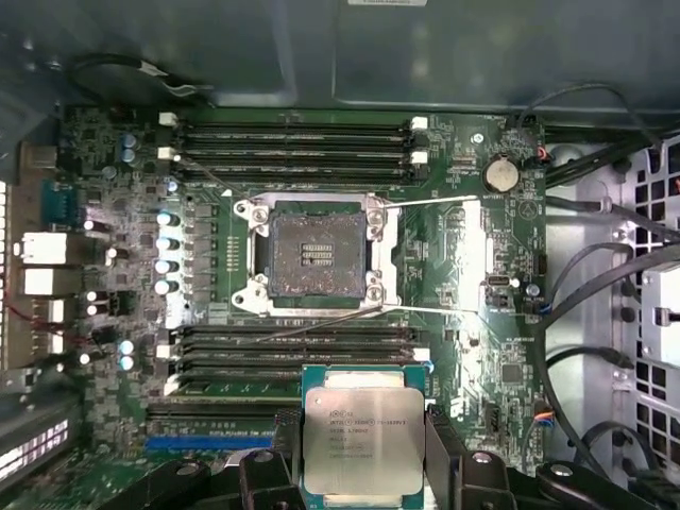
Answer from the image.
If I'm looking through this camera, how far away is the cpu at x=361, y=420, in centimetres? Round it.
15

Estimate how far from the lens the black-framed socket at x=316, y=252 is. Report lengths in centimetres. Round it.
26

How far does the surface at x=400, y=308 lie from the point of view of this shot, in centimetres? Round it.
26

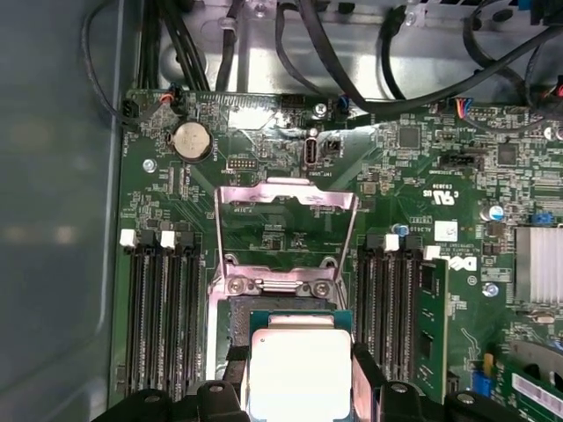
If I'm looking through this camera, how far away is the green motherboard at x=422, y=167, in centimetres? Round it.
20

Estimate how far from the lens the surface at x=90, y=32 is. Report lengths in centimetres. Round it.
16

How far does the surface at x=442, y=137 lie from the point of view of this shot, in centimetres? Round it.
20

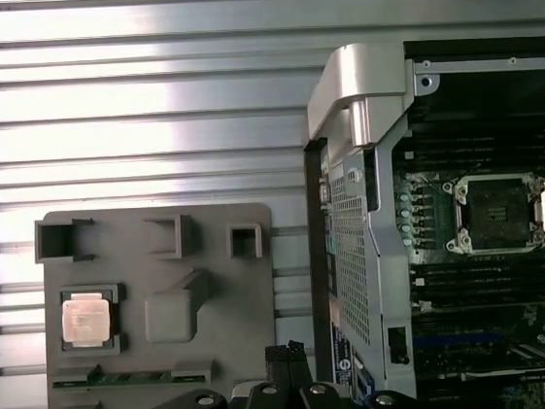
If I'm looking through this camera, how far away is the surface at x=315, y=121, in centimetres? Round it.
30

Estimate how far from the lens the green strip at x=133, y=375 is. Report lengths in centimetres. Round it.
35

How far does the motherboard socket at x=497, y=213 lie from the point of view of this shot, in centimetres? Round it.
37

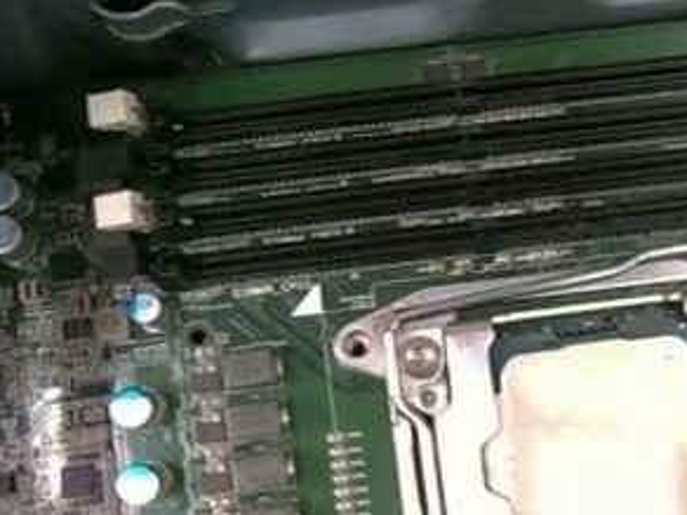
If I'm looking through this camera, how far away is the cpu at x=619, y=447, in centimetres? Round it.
18

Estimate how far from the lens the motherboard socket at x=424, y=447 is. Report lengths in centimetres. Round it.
18

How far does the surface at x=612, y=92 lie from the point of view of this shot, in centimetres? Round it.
20

